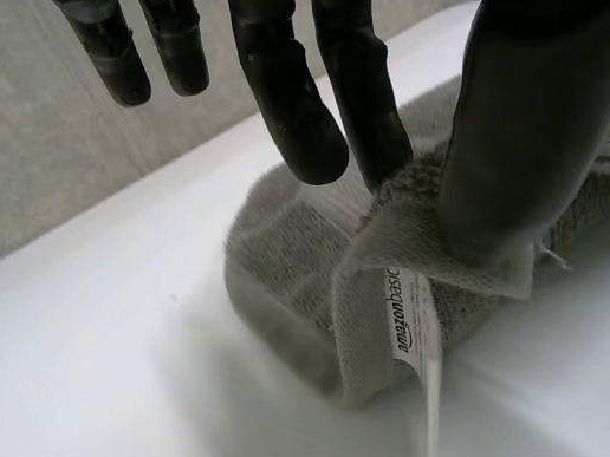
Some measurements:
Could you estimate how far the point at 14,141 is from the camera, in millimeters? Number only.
575
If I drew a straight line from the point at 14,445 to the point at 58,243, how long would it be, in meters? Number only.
0.339
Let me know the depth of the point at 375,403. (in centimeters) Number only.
17.9
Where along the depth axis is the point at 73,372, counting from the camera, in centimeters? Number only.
28.7
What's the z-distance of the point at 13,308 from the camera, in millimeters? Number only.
425
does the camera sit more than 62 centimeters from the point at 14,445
no
